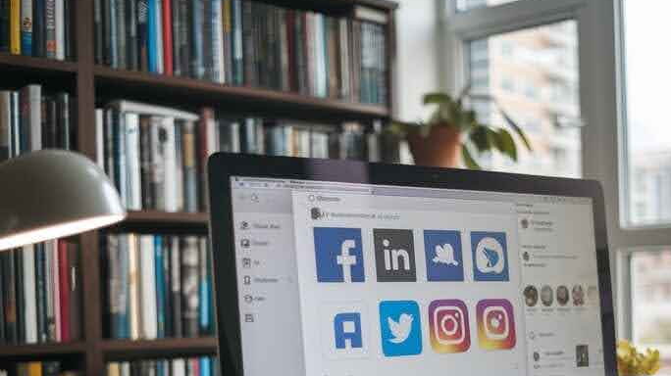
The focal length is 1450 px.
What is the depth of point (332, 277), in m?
1.78
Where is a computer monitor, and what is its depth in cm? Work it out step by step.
Location: (405, 346)
Endpoints: (221, 353), (613, 338)
Size in pixels = √((613 − 221)² + (353 − 338)²) = 392 px
True size ≈ 50.0 cm
Depth = focal length × true size ÷ size in pixels = 1450 × 50.0 ÷ 392 = 184.9 cm
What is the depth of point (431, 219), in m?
1.89
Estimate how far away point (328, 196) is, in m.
1.79
